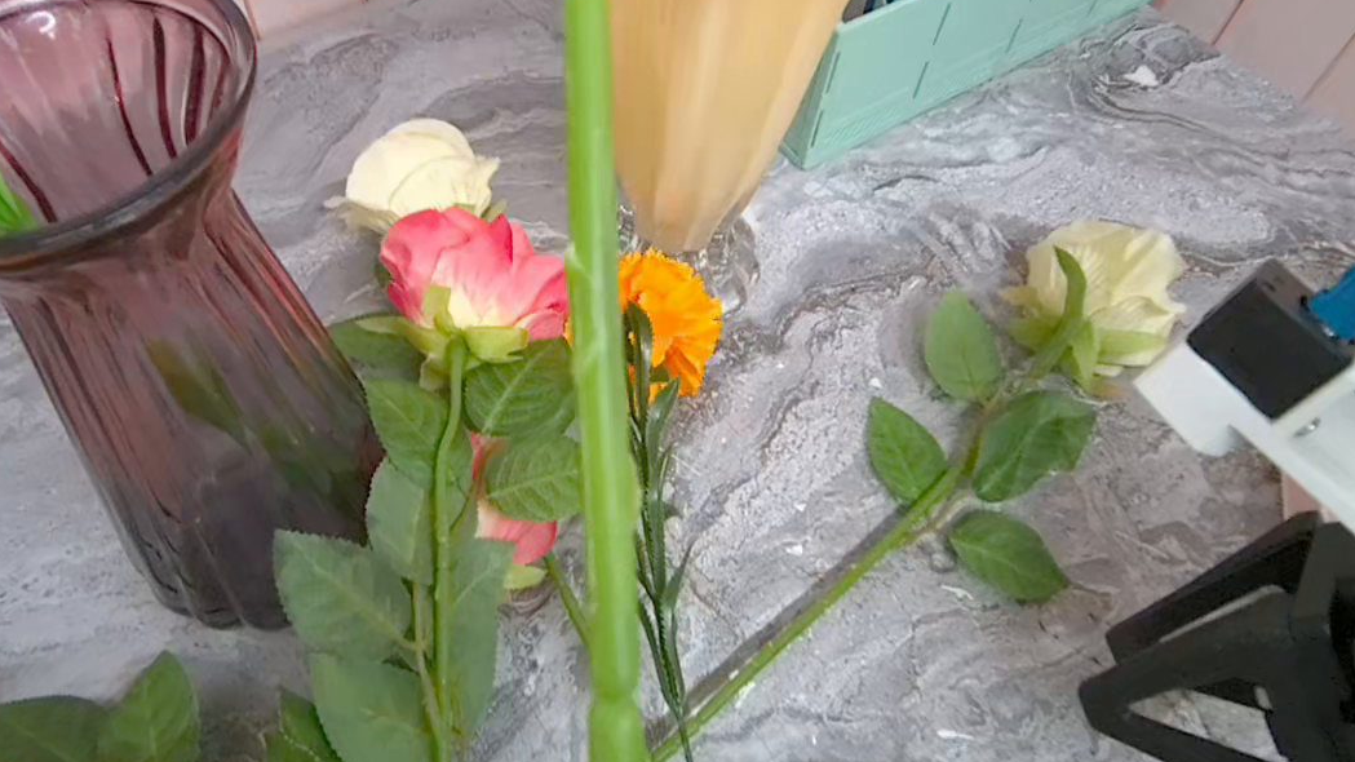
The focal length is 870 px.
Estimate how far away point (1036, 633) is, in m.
0.354
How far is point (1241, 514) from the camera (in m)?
0.389
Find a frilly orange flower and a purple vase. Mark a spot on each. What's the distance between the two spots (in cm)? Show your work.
Frilly orange flower: pixel (658, 284), depth ~ 38.1 cm
Purple vase: pixel (89, 58), depth ~ 22.9 cm
Gap across the image ~ 16.5 cm
Depth gap = 38.1 - 22.9 = 15.2 cm
Distance = sqrt(gap across the image**2 + depth gap**2) = sqrt(16.5**2 + 15.2**2) = 22.4 cm
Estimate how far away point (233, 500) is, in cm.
28.6
